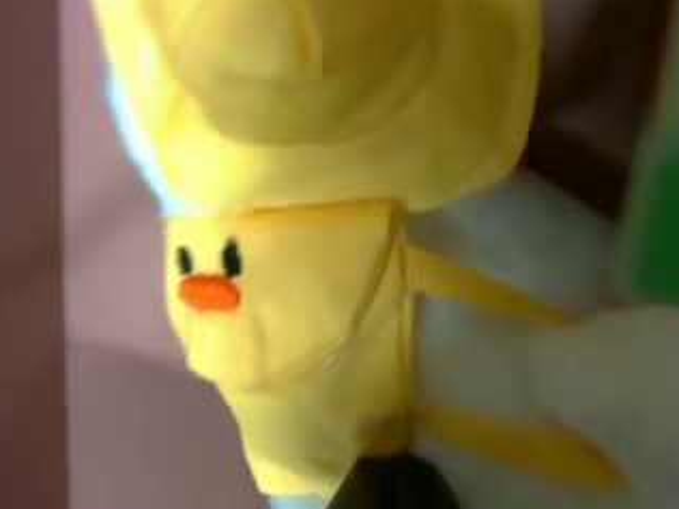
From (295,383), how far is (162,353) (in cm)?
8.7

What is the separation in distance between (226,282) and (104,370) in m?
0.10

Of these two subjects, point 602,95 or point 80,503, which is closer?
point 602,95

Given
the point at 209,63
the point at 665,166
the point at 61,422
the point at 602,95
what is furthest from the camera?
the point at 61,422

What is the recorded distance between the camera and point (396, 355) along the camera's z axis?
0.307ft

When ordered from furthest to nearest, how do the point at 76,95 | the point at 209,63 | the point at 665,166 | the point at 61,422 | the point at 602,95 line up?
1. the point at 61,422
2. the point at 76,95
3. the point at 602,95
4. the point at 209,63
5. the point at 665,166

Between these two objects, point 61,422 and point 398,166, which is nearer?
point 398,166

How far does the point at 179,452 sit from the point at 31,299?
53 millimetres

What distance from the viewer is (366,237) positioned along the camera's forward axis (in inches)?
3.64

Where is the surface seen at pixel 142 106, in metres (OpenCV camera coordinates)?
(-0.026, -0.020, 0.096)

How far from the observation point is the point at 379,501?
78 millimetres

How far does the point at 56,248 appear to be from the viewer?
0.580 ft

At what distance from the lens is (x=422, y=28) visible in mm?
87

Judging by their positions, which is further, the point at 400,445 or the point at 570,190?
the point at 570,190

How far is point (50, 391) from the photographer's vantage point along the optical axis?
187 mm

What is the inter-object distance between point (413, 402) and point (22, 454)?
131 mm

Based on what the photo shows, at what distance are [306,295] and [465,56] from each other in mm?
38

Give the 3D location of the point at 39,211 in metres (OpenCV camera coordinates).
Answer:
(-0.070, -0.010, 0.169)

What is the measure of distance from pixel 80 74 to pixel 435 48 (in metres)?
0.10

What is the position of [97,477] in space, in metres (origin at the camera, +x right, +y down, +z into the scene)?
(-0.066, 0.061, 0.196)

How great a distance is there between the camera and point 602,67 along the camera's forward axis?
4.66 inches

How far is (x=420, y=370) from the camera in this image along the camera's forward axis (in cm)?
9.4

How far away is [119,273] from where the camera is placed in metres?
0.17
